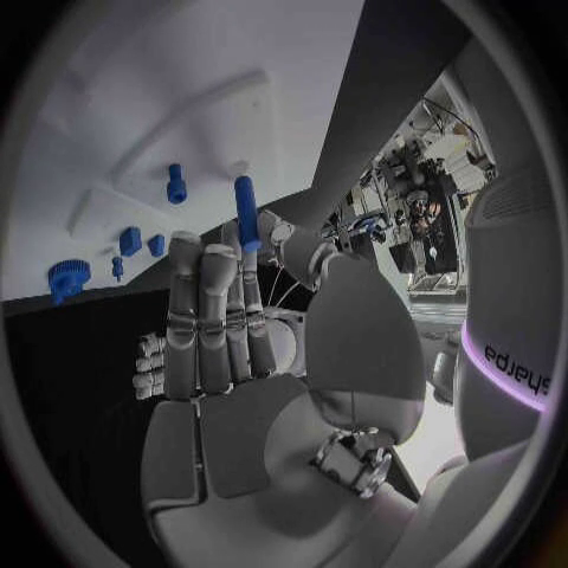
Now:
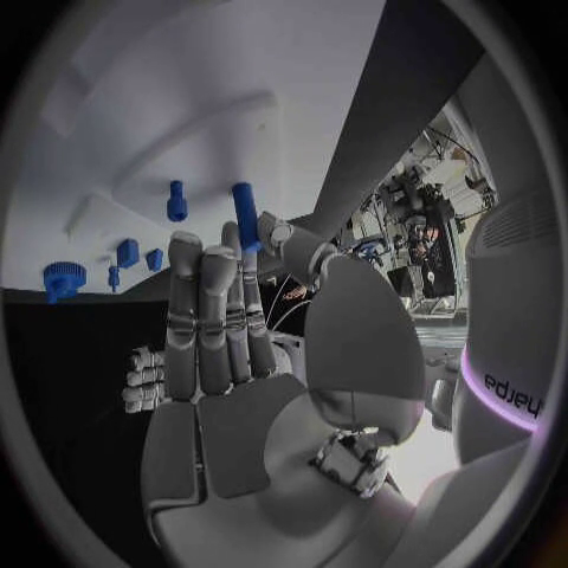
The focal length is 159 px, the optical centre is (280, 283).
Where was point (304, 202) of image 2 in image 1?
[302, 177]
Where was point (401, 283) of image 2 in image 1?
[403, 259]
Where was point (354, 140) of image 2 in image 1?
[349, 112]
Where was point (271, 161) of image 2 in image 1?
[267, 137]
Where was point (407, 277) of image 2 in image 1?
[410, 253]
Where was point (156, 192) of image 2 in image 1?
[155, 177]
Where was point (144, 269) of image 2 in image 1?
[147, 256]
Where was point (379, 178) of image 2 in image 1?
[377, 150]
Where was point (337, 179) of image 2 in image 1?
[334, 152]
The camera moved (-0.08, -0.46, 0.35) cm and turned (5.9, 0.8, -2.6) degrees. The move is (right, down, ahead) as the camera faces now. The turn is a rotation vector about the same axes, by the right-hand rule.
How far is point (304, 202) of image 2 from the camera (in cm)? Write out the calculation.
In image 1: (302, 177)
Lens distortion: too large to triangulate
Depth ~ 18.7 cm
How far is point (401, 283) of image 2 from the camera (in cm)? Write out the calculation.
In image 1: (403, 259)
Lens distortion: too large to triangulate
Depth ~ 218.5 cm
